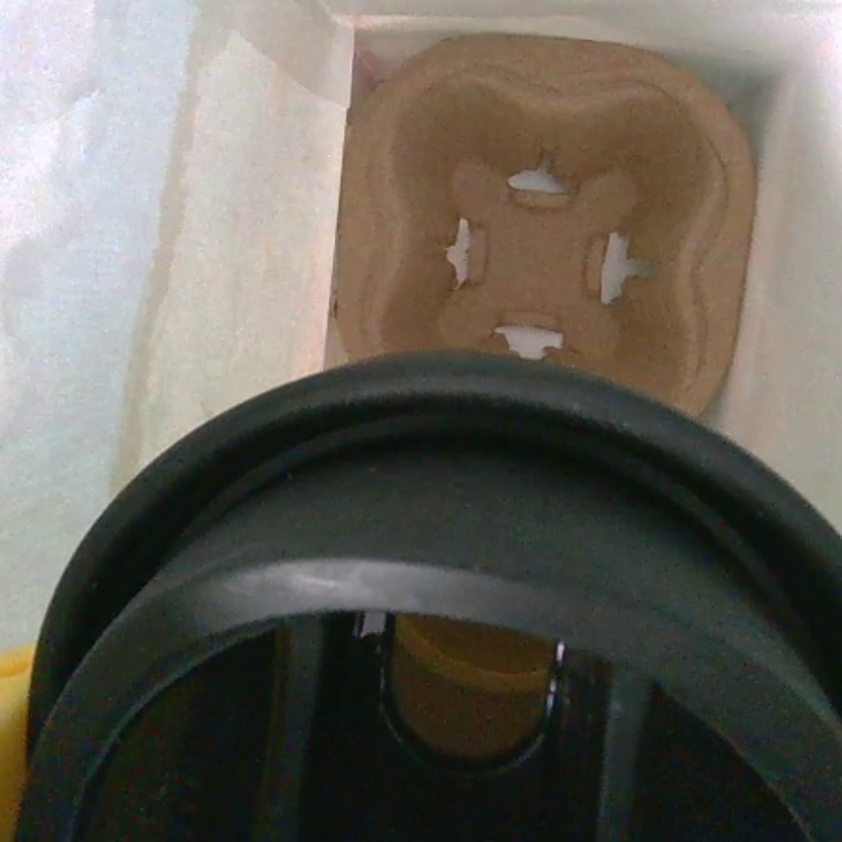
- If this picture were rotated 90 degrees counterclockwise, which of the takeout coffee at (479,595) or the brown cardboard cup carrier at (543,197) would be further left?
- The brown cardboard cup carrier.
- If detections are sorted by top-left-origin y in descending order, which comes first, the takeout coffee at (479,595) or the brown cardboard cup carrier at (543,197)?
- The takeout coffee.
